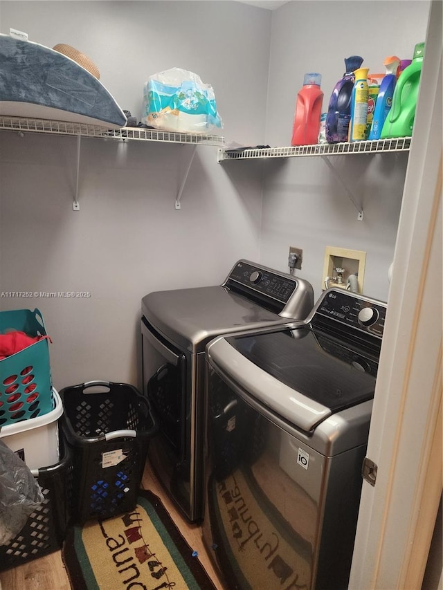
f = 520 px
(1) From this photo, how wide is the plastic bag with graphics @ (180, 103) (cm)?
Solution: 35.0 cm
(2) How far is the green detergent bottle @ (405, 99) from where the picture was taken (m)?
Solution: 1.727 m
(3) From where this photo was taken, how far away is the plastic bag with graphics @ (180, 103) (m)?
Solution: 2.199 m
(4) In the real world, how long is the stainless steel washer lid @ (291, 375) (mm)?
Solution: 557 mm
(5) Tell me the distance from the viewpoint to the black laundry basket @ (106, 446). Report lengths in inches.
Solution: 86.0 in
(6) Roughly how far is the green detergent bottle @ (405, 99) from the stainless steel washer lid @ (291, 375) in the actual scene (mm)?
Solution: 984 mm
